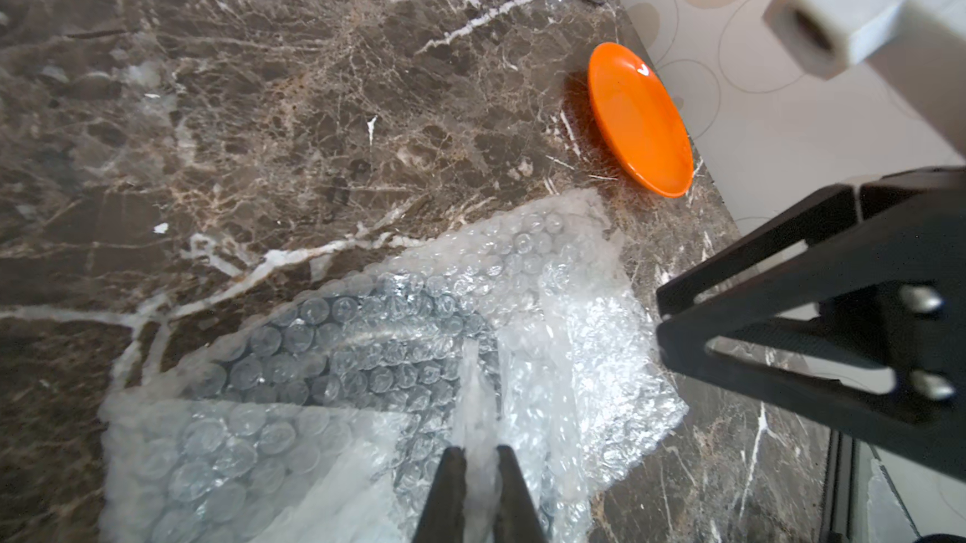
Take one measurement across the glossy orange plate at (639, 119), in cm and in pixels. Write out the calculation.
Real size ≈ 15.0 cm
Edge pixels: (596, 47), (681, 196)
Apparent size = sqrt((681 - 596)^2 + (196 - 47)^2) = 172 px
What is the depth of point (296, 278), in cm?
15.6
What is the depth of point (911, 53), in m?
0.10
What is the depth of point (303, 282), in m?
0.16
